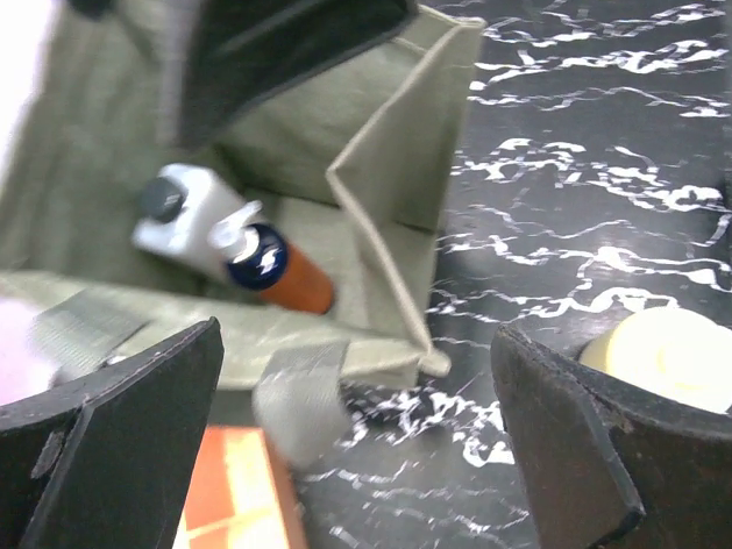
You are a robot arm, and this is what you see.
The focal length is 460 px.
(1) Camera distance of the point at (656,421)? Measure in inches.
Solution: About 2.8 inches.
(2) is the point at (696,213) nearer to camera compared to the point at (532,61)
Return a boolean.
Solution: True
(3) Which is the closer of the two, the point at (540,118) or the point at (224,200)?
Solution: The point at (224,200).
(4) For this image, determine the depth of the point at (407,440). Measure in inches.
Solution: About 16.7 inches.
